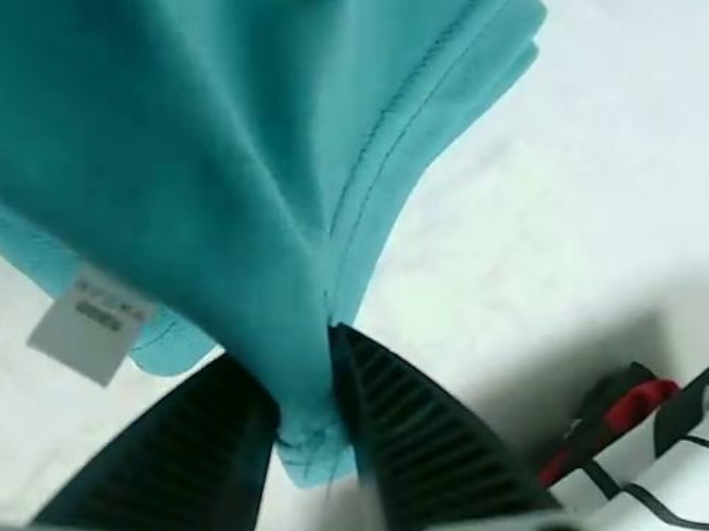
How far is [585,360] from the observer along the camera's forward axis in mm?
225

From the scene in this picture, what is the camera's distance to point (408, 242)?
19.8 cm

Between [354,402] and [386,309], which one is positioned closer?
[354,402]

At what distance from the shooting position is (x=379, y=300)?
20.3 cm

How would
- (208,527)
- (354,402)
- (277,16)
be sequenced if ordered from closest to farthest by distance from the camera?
(208,527), (354,402), (277,16)

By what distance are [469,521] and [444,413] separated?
0.024 meters

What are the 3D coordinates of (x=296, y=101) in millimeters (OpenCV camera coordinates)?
(-14, -39, 154)

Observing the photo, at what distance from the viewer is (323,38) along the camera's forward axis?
0.506 ft

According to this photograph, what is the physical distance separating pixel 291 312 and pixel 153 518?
5.3cm

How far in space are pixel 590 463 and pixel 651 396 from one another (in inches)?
1.15

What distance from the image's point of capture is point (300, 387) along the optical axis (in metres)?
0.125

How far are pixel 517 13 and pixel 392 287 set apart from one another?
0.085 m

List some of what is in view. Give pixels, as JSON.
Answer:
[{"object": "label", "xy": [95, 322]}]

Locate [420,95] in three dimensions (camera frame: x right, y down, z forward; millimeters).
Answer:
(17, -45, 173)

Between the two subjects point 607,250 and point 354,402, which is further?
point 607,250

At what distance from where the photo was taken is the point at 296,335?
0.421 ft

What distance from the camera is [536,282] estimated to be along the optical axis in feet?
0.695

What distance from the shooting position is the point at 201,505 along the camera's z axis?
0.288ft
